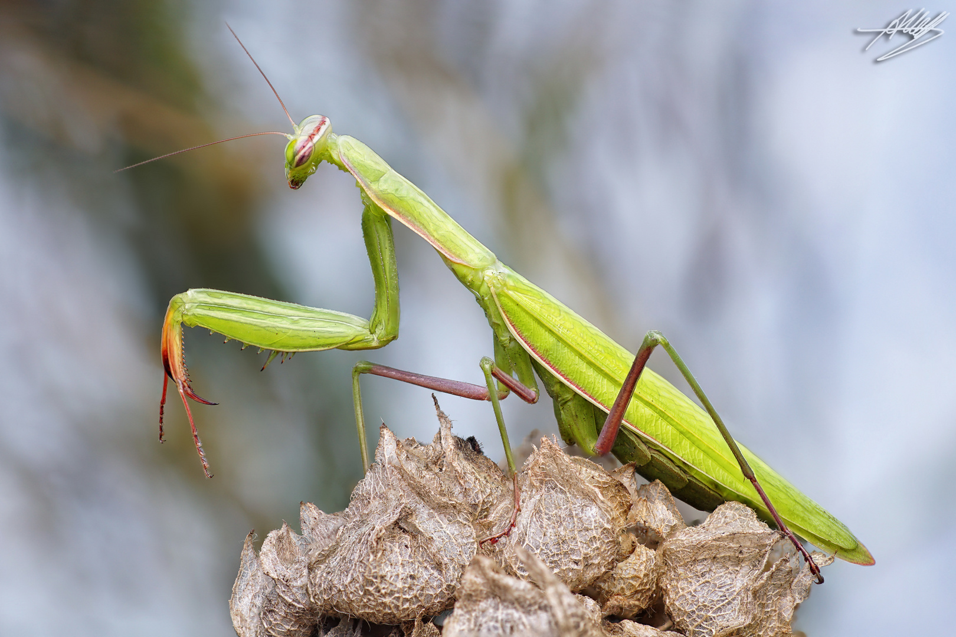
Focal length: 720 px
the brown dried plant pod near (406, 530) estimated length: 20 mm
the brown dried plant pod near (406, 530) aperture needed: 13 mm
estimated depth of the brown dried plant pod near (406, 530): 68 mm
